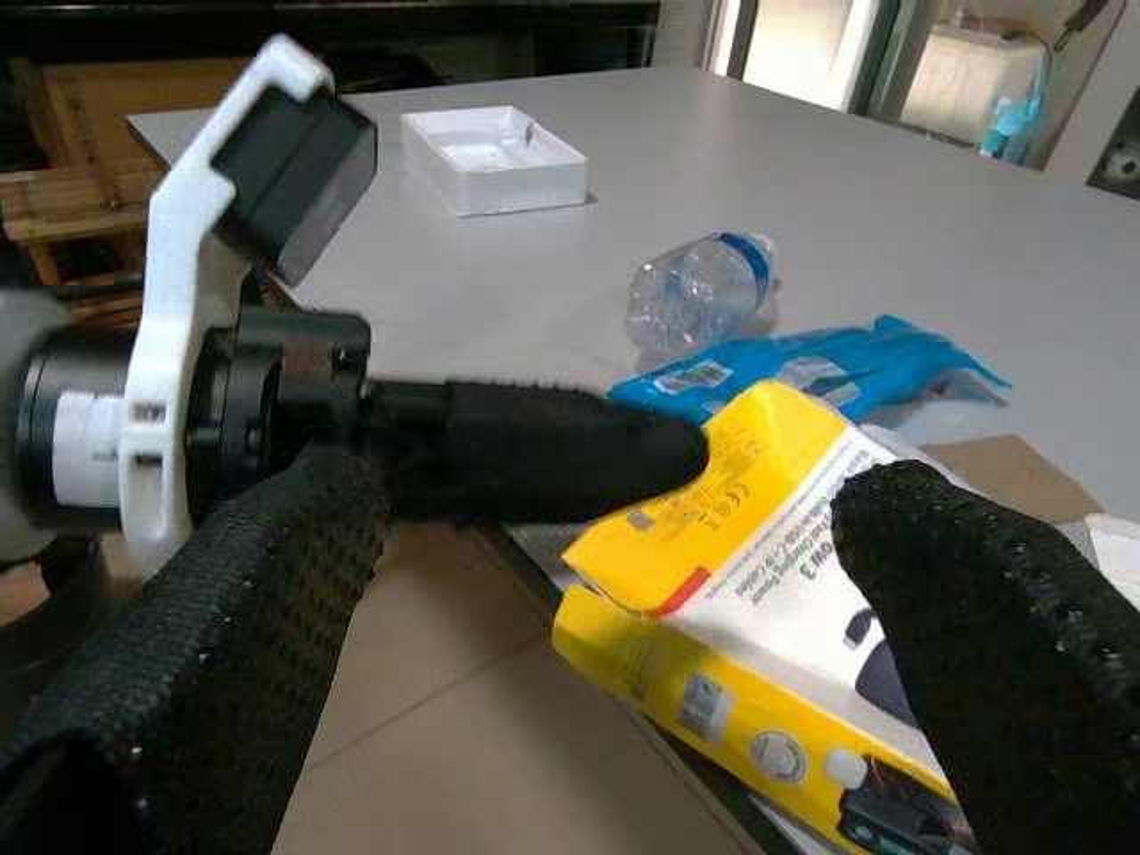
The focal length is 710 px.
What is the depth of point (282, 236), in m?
0.14
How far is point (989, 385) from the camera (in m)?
0.36
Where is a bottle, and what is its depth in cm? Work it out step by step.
Pixel: (699, 294)
Edge pixels: (684, 247), (720, 340)
Apparent span = √((720 − 684)² + (340 − 247)²) = 100 px
Real span ≈ 5.1 cm
Depth = focal length × real span / apparent span = 710 × 5.1 / 100 = 36.2 cm
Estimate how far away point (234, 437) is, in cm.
13.2
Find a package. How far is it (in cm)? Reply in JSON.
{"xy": [731, 627], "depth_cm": 20.6}
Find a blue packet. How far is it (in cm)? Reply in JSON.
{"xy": [861, 369], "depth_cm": 32.0}
